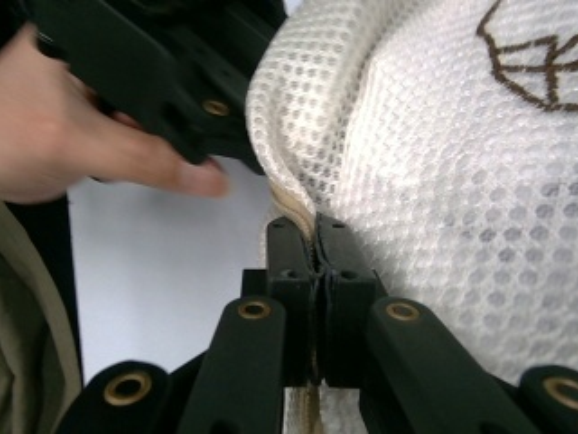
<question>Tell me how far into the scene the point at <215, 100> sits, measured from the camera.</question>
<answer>0.12 m, roughly.</answer>
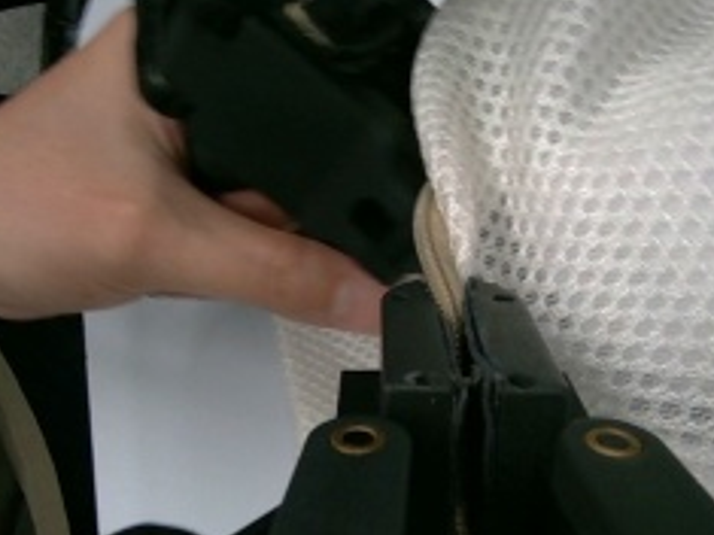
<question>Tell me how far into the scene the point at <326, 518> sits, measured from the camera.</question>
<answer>0.06 m, roughly.</answer>
